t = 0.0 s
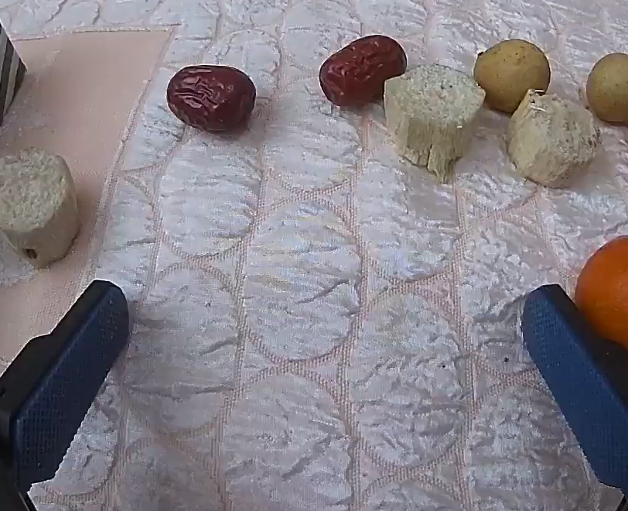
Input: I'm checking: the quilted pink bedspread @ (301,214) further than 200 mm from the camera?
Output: No.
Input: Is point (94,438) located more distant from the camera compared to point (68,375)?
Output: Yes.
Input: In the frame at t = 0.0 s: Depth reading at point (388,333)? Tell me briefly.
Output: 116 mm or so.
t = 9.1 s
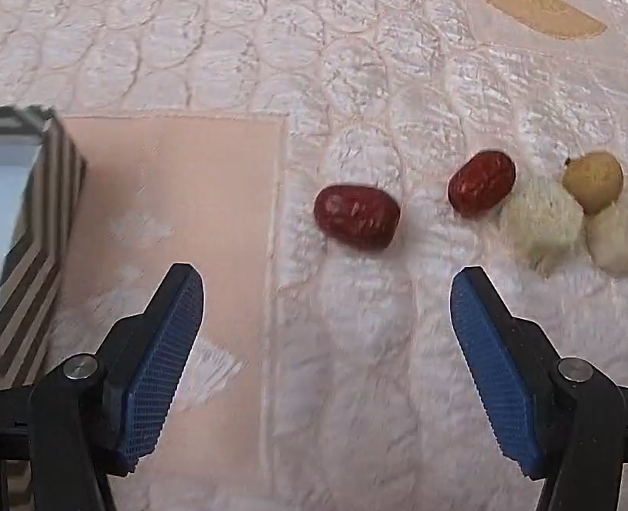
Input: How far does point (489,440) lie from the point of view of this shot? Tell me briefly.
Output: 139 mm or so.
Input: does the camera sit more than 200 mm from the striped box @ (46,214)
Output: No.
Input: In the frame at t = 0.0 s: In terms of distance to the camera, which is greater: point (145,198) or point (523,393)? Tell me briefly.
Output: Looks like point (145,198).
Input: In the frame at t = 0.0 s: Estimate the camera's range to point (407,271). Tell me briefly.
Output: Approximately 122 mm.
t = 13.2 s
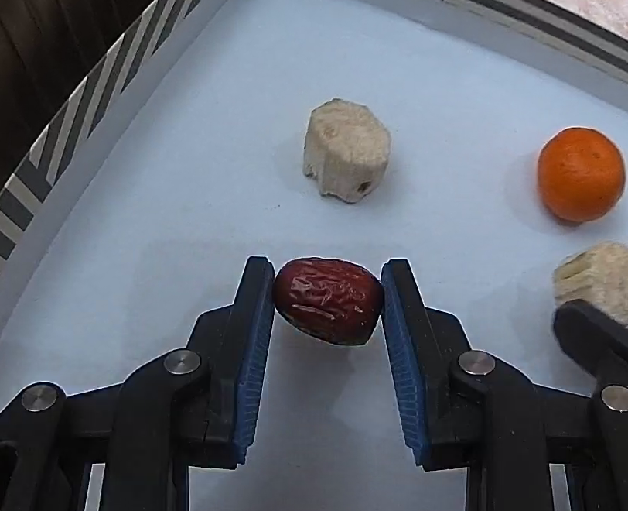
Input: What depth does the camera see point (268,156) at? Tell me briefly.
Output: Point (268,156) sits about 164 mm away.
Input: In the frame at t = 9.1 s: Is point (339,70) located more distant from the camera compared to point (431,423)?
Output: Yes.
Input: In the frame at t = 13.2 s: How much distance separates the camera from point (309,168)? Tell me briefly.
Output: 156 mm, roughly.
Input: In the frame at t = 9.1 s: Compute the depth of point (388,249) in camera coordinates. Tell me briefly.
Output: Close to 162 mm.
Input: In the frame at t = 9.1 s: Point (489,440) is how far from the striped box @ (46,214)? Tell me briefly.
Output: Straight line: 159 mm.
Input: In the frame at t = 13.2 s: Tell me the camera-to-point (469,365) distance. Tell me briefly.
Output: Point (469,365) sits about 82 mm away.
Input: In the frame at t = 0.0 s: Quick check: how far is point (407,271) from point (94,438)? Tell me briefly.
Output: About 90 mm, straight-line.
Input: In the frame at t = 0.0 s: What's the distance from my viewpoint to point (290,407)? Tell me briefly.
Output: 108 mm, roughly.
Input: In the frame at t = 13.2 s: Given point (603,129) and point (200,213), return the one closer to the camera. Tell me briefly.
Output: Point (200,213) is in front.
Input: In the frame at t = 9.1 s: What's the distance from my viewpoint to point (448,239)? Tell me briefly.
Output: Roughly 164 mm from the viewpoint.
